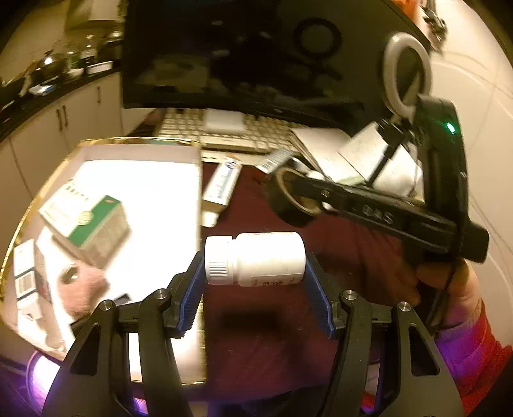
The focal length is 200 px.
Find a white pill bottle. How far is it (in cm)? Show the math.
Location: (253, 259)
Edge pixels: (205, 261), (305, 258)
Size in pixels = sqrt((305 - 205)^2 + (261 - 258)^2) = 100 px
Actual size ≈ 5.6 cm
Depth = focal length * actual size / size in pixels = 200 * 5.6 / 100 = 11.2 cm
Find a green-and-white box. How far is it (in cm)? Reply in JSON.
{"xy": [86, 220], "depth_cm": 14.1}
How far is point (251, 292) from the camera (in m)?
0.19
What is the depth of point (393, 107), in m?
0.22
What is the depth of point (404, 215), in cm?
8.9
